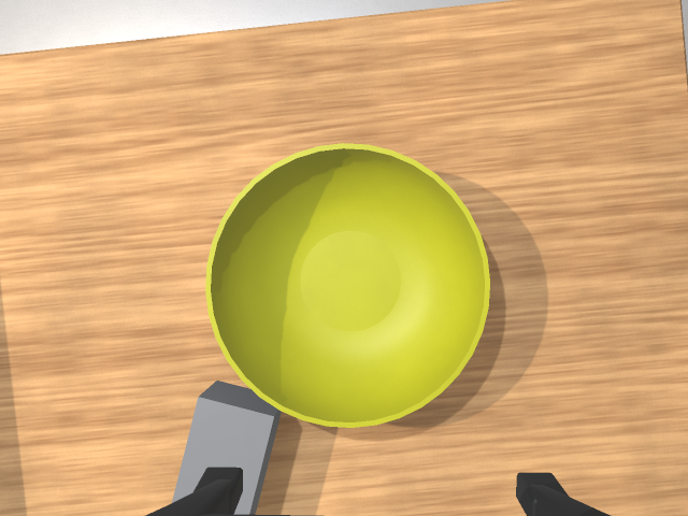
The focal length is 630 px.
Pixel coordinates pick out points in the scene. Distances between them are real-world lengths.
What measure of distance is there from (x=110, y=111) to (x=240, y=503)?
0.852 feet

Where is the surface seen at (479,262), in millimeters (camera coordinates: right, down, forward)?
(78, 3, 361)

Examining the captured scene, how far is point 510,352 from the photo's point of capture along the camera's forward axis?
40.8 centimetres

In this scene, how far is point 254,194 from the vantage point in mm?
370

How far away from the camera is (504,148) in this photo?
40.4 cm

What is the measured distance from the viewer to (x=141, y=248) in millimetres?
418

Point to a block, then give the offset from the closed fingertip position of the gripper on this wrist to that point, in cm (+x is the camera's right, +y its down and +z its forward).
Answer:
(230,441), offset (-7.5, 5.1, 21.4)

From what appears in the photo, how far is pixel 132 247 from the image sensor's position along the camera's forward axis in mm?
418

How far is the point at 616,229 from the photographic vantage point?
40.2 centimetres

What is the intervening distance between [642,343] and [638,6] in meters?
0.215

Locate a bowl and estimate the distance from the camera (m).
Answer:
[347,285], 0.408 m

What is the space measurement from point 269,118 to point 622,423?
302 mm

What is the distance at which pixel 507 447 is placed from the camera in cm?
40.9

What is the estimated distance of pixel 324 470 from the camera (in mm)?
416

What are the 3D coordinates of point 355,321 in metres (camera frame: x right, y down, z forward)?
(0.007, 0.041, 0.408)

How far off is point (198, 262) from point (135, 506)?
16.7cm
